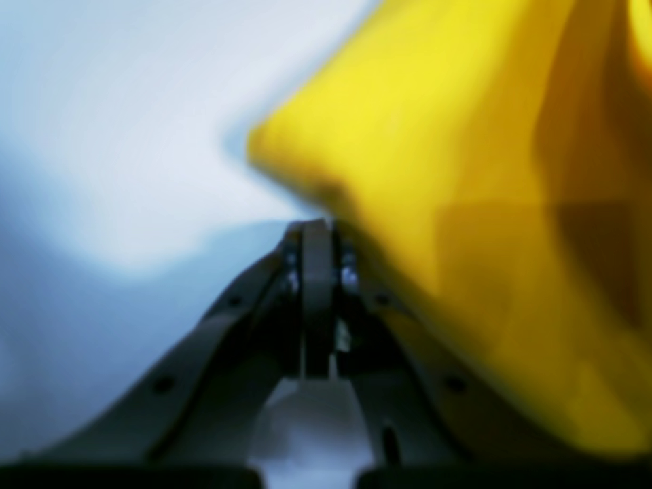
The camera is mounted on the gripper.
viewer distance to the T-shirt located at (481, 204): 12.2cm
sensor-to-point (282, 70) distance: 11.1cm
point (532, 121) distance from viewpoint: 12.2cm
point (278, 143) depth: 11.4cm
